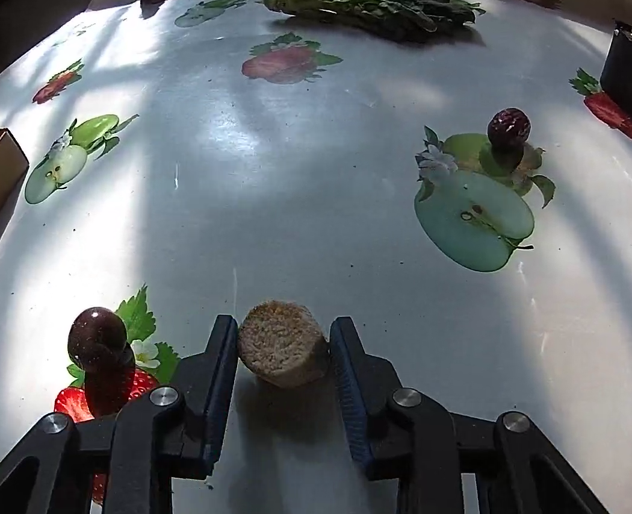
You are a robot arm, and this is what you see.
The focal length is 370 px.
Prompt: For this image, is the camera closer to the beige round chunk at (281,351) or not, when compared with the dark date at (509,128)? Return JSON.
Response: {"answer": true}

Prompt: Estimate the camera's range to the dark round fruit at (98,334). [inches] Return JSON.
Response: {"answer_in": 5}

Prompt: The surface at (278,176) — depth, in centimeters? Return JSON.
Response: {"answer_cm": 18}

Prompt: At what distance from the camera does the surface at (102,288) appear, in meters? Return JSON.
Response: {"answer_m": 0.15}

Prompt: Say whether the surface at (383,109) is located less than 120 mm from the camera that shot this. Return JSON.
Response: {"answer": false}

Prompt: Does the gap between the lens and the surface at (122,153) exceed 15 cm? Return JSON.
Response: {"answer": true}

